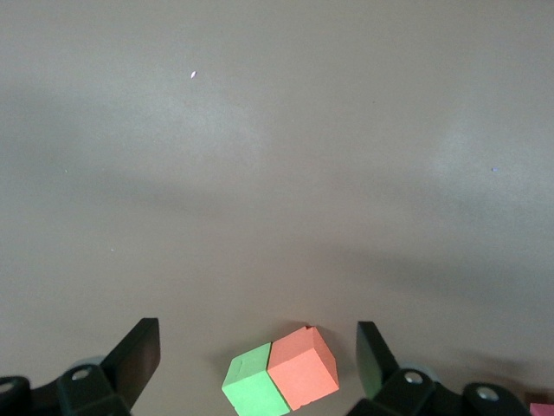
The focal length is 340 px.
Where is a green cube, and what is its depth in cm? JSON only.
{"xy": [248, 387], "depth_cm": 38.8}
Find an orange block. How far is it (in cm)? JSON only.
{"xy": [300, 366], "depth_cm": 37.7}
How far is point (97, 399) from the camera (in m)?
0.089
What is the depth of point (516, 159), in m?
0.371
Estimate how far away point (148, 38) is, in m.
0.388
